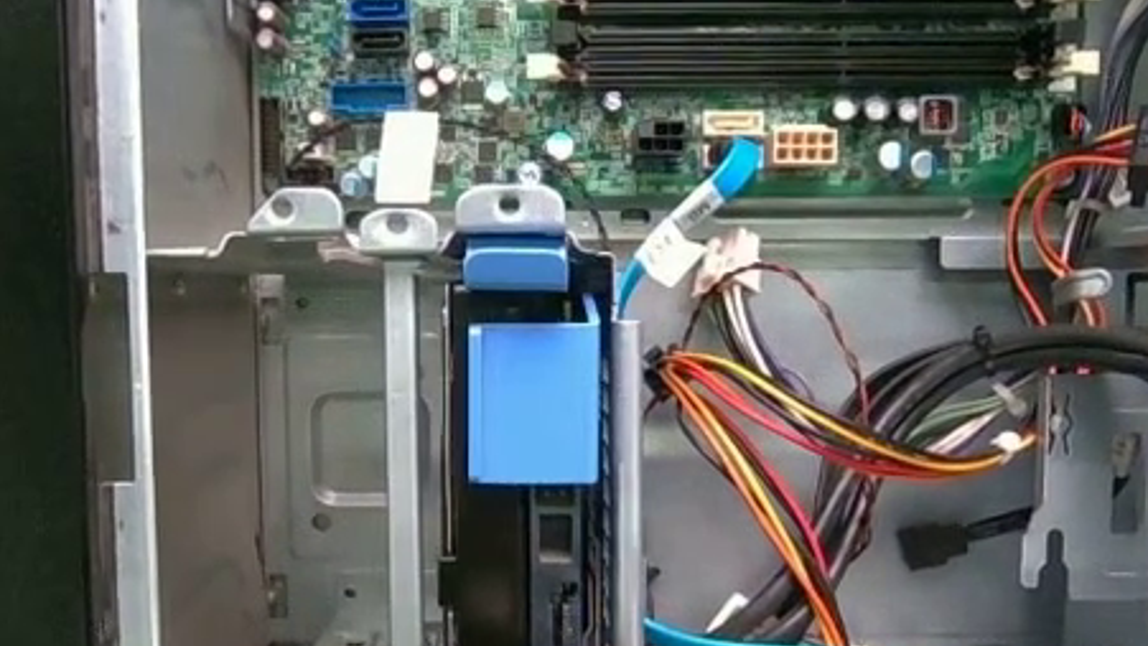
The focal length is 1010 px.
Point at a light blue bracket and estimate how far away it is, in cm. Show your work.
Location: (533, 372)
Edge pixels: (534, 324), (534, 484)
Apparent size = 484 - 324 = 160 px
True size ≈ 2.6 cm
Distance from the camera = focal length * true size / apparent size = 1010 * 2.6 / 160 = 16.4 cm
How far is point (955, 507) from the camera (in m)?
0.32
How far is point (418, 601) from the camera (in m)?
0.17
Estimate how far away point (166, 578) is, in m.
0.22
